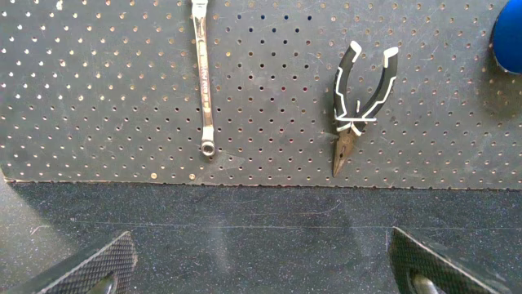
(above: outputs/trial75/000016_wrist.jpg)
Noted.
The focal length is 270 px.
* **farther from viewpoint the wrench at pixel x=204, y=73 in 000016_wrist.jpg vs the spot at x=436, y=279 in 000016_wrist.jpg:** The wrench at pixel x=204, y=73 in 000016_wrist.jpg.
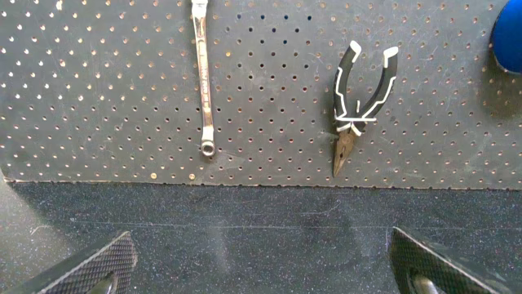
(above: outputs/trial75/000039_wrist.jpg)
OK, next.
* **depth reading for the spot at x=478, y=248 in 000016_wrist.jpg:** 27 centimetres.
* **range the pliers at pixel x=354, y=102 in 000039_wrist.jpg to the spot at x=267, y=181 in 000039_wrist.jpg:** 15 centimetres.
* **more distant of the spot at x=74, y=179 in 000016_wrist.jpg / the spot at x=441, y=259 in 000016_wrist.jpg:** The spot at x=74, y=179 in 000016_wrist.jpg.
